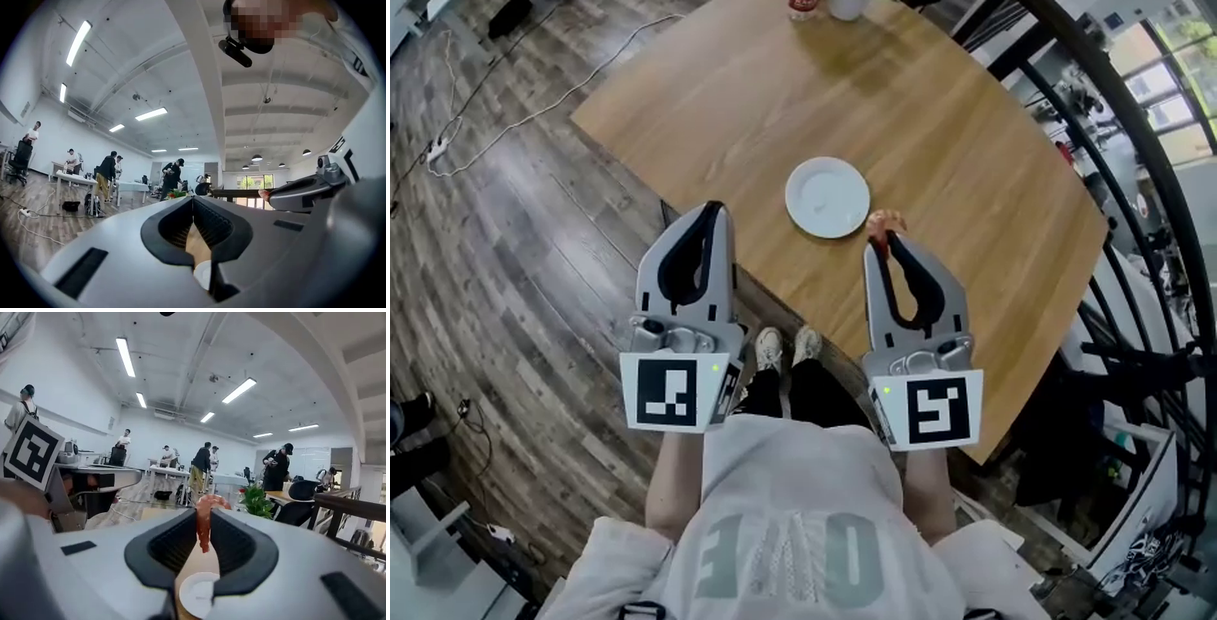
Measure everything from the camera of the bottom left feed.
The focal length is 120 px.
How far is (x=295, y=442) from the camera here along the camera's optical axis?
13.928 ft

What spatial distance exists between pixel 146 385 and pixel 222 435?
4388mm

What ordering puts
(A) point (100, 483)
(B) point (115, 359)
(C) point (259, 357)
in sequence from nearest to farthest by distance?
(A) point (100, 483)
(C) point (259, 357)
(B) point (115, 359)

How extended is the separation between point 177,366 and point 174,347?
699 mm

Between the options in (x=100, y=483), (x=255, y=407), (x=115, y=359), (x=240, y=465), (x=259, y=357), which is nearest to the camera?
(x=100, y=483)

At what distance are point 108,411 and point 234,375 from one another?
17.259 ft

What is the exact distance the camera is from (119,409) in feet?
16.50

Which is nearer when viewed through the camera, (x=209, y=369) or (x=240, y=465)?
(x=209, y=369)

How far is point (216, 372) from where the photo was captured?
105.76 inches

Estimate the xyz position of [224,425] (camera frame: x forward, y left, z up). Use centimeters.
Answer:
(595.8, -171.9, 220.2)

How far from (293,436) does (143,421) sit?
298.34 inches

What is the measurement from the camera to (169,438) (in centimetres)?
583.3

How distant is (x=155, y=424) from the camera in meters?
5.67

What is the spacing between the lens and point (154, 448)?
19.074 feet

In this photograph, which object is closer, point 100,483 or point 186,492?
point 100,483

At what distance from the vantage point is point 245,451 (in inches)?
250.80

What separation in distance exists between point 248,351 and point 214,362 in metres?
0.94

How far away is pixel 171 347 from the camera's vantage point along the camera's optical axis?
74.80 inches

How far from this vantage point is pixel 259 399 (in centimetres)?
344.2

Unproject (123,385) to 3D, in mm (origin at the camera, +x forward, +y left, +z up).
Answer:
(3594, 2833, 3092)

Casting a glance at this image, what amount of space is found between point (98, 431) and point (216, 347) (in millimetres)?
5127

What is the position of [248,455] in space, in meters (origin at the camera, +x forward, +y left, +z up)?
(6.390, -3.262, 0.573)
